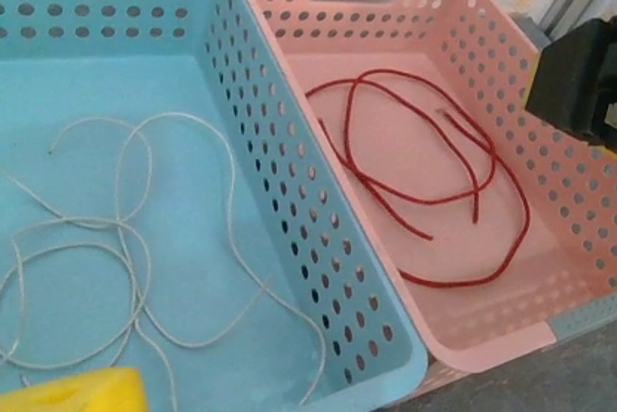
To move the blue basket at pixel [14, 64] away from the middle of the image, do I slide it right or left? left
To make the centring error on the pink basket at pixel [605, 250] worse, should the camera be rotated left or right? left
